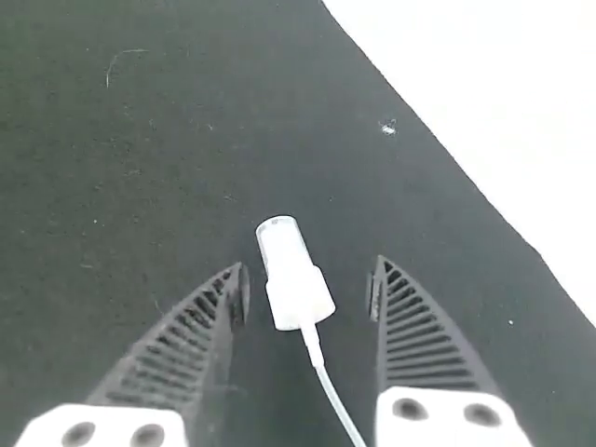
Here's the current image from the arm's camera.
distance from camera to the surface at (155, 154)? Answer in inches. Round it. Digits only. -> 8
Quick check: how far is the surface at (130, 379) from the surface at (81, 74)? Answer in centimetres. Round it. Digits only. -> 16
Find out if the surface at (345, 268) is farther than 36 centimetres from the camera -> no
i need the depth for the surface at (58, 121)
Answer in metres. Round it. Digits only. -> 0.18
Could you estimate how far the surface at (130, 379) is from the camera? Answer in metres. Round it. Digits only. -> 0.09
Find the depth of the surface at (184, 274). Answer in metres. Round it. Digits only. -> 0.17
